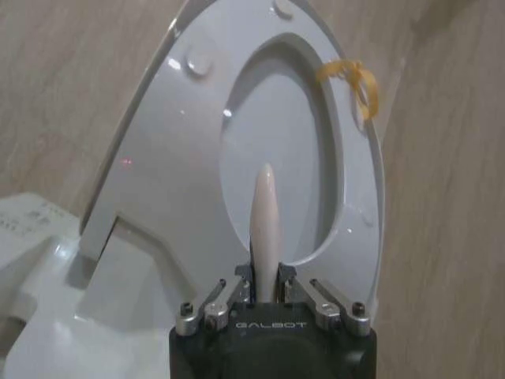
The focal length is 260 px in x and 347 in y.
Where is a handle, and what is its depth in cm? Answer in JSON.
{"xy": [266, 229], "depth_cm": 19.1}
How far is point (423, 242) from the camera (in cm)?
66.2
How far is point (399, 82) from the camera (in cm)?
96.9
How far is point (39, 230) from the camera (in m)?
0.289
